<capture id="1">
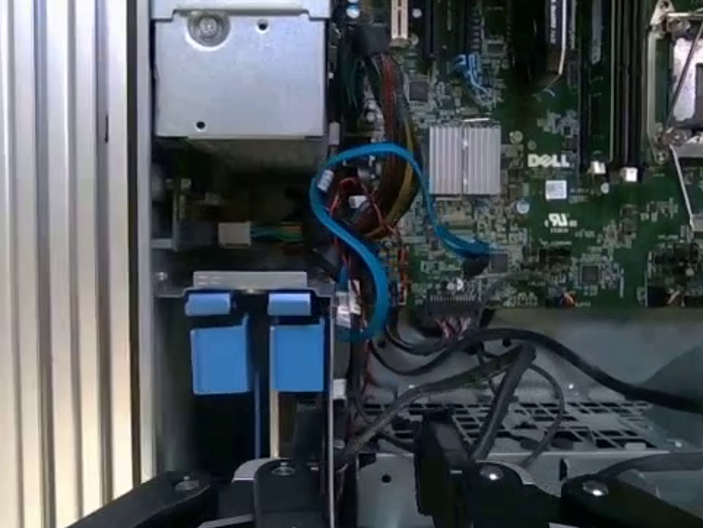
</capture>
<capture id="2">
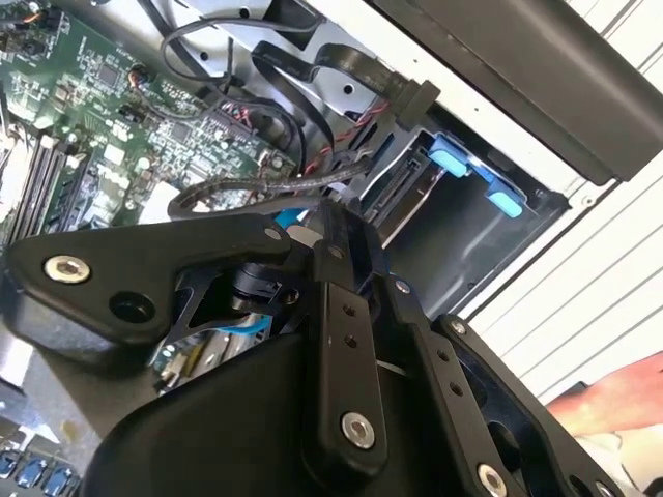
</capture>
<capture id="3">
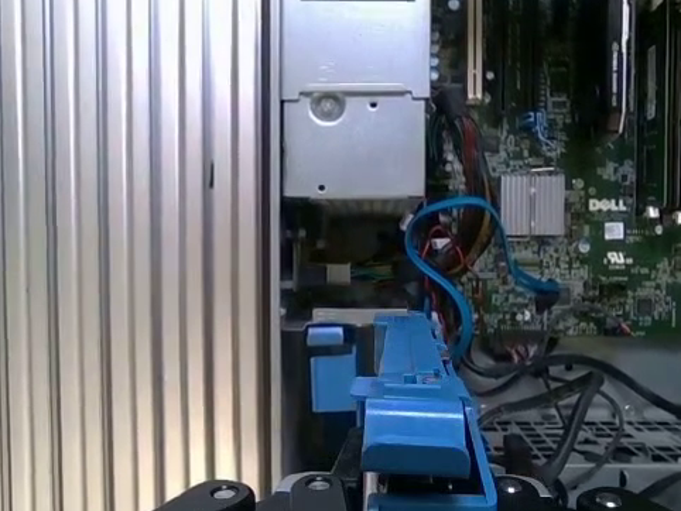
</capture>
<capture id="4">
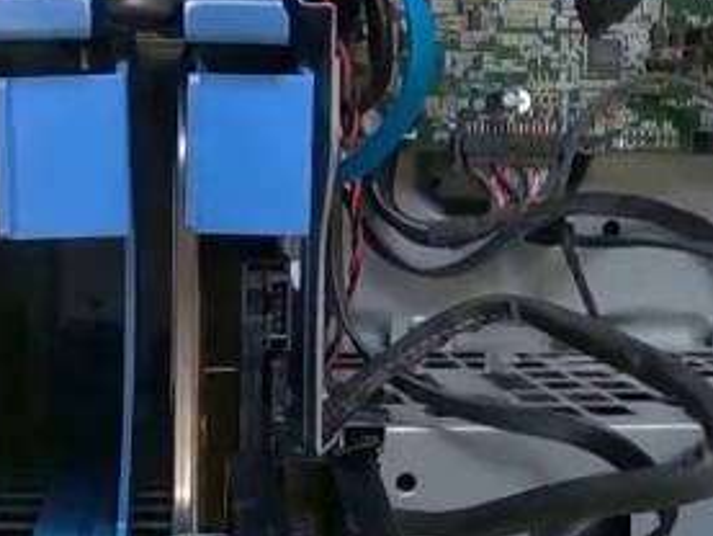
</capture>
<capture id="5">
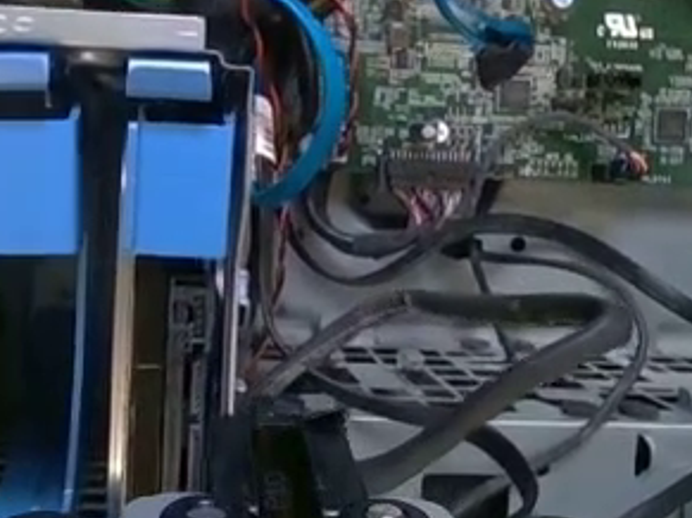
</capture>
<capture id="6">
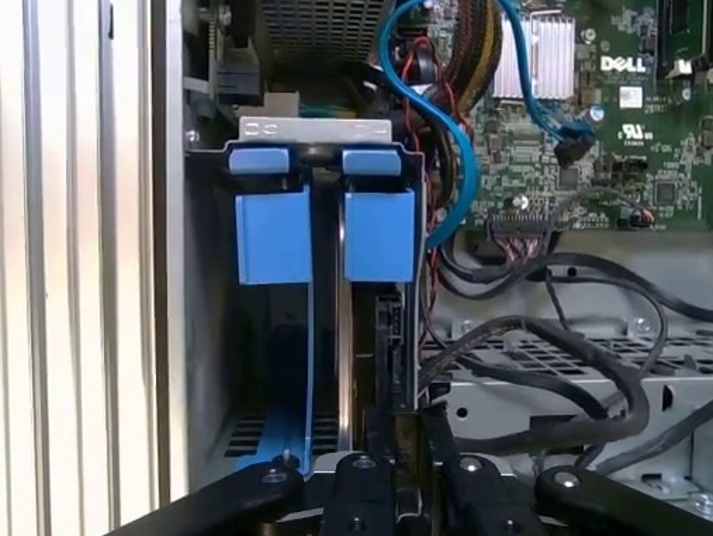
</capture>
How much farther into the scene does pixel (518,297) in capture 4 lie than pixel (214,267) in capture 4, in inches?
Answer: 6.6 inches
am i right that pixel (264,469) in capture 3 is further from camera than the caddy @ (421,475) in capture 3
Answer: yes
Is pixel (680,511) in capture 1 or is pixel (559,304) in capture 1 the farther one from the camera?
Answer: pixel (559,304) in capture 1
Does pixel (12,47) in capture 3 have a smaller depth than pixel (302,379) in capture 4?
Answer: no
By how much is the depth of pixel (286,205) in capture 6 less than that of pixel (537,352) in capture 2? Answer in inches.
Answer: 10.0 inches
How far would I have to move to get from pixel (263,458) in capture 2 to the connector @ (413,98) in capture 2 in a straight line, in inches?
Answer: 3.9 inches
